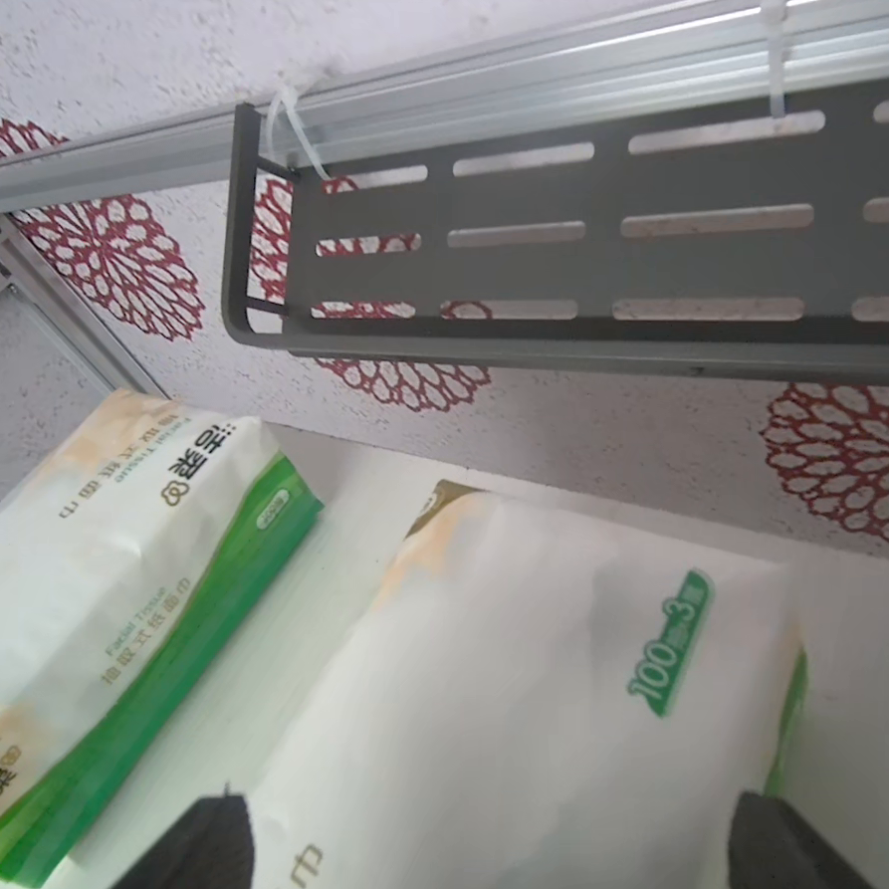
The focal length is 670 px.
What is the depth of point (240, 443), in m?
0.22
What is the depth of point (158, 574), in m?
0.20
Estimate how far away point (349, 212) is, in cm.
36.4
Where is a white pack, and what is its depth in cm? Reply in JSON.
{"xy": [552, 702], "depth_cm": 11.9}
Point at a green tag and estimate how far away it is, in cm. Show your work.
Location: (685, 610)
Edges: (646, 701), (700, 573)
Span in pixels = √((700 − 646)² + (701 − 573)²) = 139 px
True span ≈ 2.5 cm
Depth = focal length × true span / span in pixels = 670 × 2.5 / 139 = 12.1 cm
